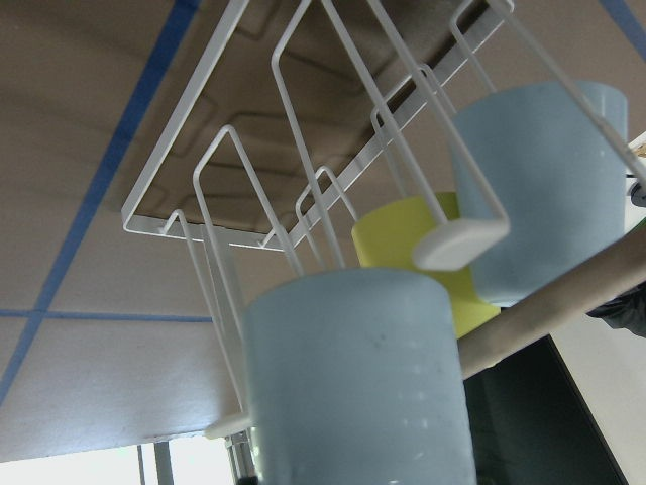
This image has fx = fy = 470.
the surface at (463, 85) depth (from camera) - 30 centimeters
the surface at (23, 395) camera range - 47 centimeters
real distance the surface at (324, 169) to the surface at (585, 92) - 16 centimeters
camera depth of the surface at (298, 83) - 26 centimeters
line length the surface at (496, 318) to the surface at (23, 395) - 49 centimeters
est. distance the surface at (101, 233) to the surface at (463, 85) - 26 centimeters
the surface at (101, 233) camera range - 31 centimeters
